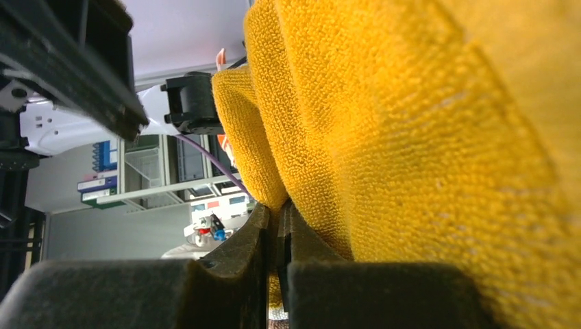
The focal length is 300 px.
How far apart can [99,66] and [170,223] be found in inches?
105.75

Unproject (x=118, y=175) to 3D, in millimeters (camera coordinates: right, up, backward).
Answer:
(-1318, -65, -2234)

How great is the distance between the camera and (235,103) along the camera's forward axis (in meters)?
0.137

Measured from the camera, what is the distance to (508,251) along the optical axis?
0.050 m

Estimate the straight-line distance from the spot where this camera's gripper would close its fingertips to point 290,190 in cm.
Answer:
3.4

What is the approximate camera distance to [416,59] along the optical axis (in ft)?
0.187

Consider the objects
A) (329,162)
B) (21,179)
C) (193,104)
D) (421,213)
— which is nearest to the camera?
(421,213)

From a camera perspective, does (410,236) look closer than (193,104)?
Yes

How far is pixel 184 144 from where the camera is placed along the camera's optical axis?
2267 mm

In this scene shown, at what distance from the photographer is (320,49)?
85 millimetres

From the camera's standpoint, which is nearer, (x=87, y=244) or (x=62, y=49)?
(x=62, y=49)

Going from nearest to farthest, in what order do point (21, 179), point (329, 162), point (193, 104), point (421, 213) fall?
point (421, 213), point (329, 162), point (193, 104), point (21, 179)

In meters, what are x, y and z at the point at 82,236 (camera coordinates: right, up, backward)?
(-1.814, -0.605, -2.533)

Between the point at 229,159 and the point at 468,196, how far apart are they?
2.208m

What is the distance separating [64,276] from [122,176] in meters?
2.533

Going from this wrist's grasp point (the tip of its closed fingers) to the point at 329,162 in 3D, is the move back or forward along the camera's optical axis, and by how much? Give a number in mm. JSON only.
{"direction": "back", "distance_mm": 51}

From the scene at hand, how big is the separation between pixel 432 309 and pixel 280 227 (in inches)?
3.01

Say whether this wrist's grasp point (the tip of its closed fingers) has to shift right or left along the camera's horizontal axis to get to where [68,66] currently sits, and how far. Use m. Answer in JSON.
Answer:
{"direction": "left", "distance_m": 0.072}

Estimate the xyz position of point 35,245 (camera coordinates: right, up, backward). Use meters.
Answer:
(-2.183, -0.664, -2.487)

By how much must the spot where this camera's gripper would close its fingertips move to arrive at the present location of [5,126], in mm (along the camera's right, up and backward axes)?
(-367, 71, -233)

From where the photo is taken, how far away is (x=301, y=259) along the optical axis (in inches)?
2.96

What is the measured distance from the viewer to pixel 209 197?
2589 mm

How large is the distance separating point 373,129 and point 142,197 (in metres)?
2.464

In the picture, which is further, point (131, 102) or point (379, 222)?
point (131, 102)

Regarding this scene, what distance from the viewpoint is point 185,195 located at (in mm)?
2458

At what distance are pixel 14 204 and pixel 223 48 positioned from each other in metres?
2.727

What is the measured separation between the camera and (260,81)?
116 mm
